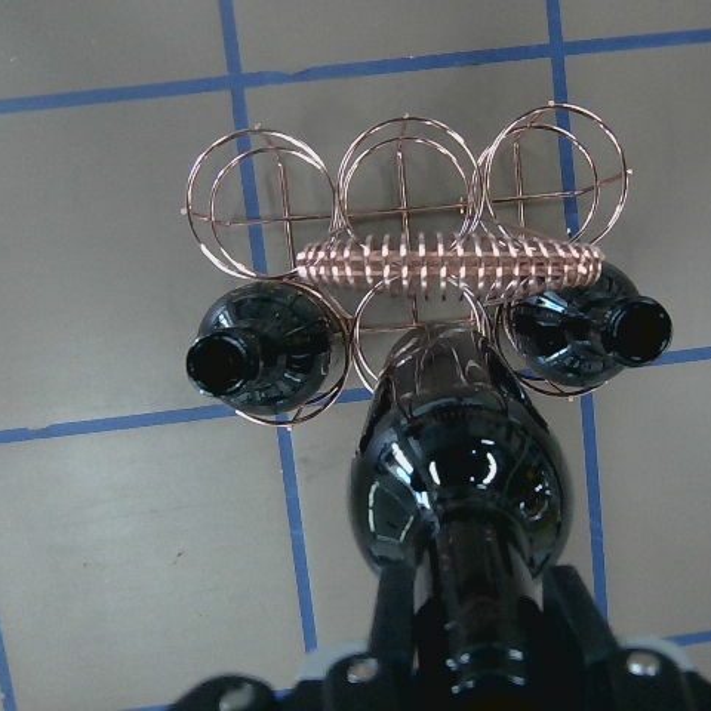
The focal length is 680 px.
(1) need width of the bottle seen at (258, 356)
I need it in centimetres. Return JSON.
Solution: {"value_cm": 6.9}
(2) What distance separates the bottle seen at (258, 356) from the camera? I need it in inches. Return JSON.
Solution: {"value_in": 10.8}
